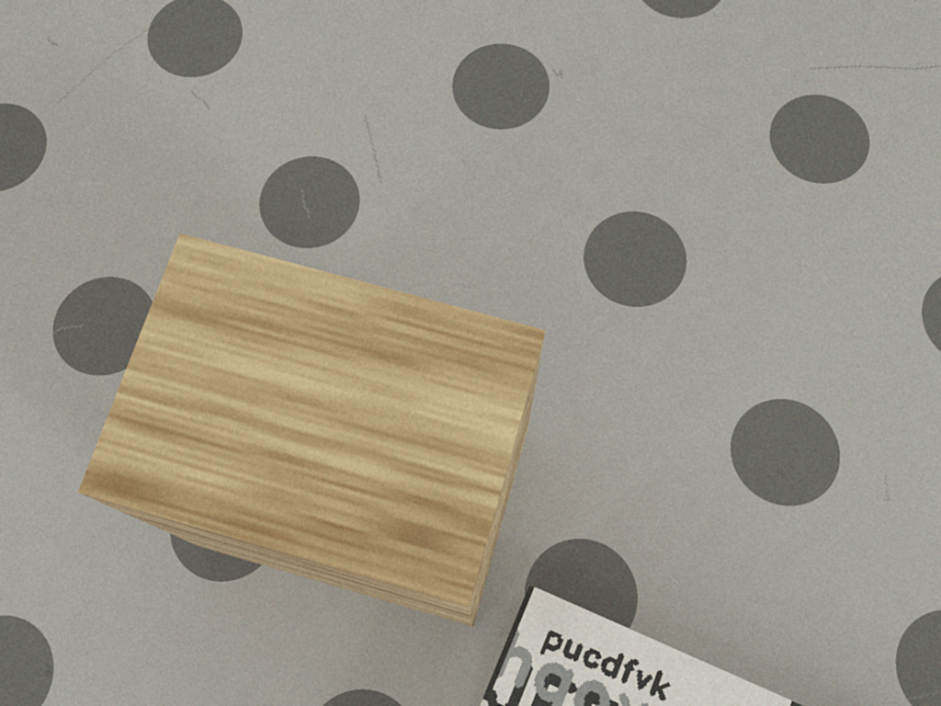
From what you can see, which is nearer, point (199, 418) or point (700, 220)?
point (199, 418)

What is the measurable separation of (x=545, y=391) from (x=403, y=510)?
0.084 metres

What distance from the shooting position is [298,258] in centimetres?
24.5

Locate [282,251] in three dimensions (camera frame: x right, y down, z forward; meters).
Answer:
(-0.044, -0.024, 0.246)

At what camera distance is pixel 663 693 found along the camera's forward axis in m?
0.199

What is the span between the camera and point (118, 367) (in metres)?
0.238

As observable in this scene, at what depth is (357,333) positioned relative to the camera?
0.544 feet

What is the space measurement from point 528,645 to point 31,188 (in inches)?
6.23

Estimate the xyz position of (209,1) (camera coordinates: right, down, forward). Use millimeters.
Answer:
(-66, -89, 266)

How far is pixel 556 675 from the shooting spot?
20.0 centimetres

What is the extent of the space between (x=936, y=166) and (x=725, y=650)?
12.5 centimetres

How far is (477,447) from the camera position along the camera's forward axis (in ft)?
0.525

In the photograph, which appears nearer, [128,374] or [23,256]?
[128,374]

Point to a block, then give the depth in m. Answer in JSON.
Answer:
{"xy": [321, 427], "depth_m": 0.161}

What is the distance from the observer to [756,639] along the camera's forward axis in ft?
0.719

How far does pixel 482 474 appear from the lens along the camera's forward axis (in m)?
0.159

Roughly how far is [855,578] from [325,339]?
129 millimetres

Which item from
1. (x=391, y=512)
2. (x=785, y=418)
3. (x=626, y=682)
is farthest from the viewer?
(x=785, y=418)
